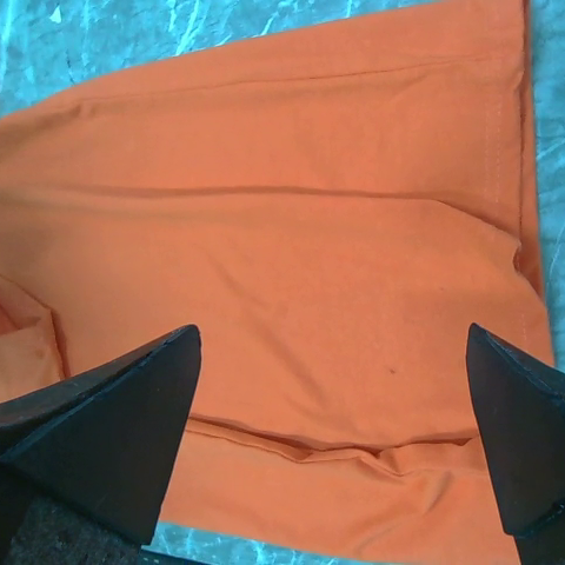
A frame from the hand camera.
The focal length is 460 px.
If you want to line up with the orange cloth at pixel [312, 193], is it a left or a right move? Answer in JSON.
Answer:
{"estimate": "left"}
